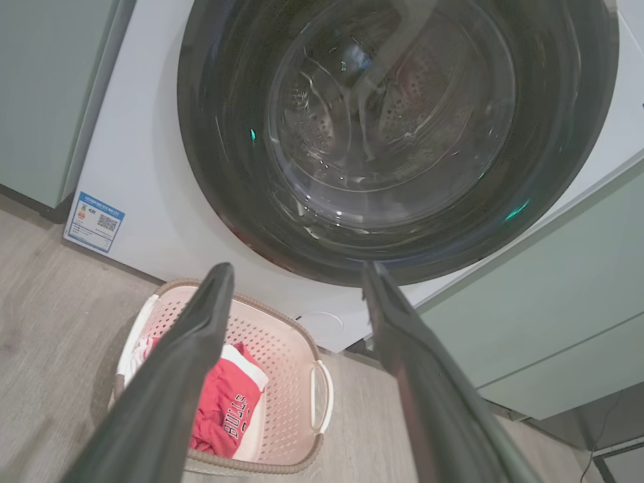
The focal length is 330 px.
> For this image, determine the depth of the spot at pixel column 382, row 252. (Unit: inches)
20.4
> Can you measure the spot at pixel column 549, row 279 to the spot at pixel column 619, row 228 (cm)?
13.8
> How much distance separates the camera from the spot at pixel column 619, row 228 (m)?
0.538
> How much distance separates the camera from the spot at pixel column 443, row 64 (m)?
0.381
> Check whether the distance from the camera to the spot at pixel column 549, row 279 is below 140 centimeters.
Yes.
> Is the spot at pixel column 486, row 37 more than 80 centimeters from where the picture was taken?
No.
